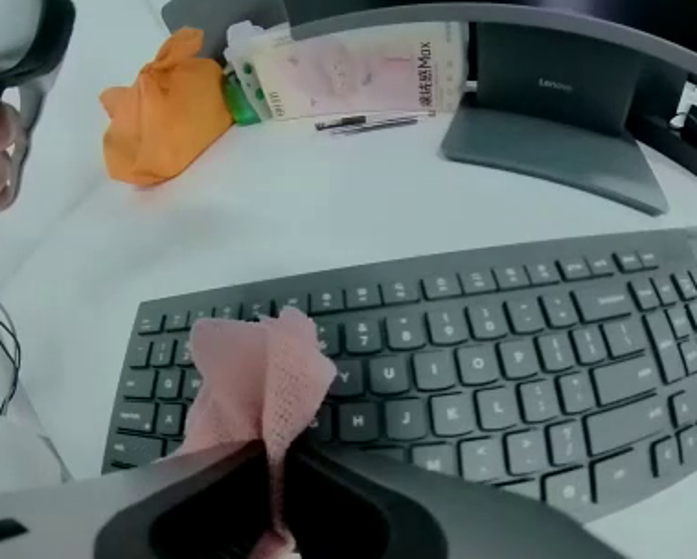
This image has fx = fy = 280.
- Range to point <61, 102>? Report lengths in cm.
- roughly 35.1 centimeters
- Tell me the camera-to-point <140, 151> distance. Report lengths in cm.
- roughly 30.1 centimeters
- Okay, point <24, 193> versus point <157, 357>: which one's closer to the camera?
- point <157, 357>
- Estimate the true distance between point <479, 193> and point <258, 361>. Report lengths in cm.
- roughly 21.1 centimeters
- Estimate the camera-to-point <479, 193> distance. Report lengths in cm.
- roughly 22.3 centimeters
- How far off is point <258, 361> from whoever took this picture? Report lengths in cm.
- roughly 10.1 centimeters
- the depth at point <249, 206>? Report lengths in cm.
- roughly 25.9 centimeters
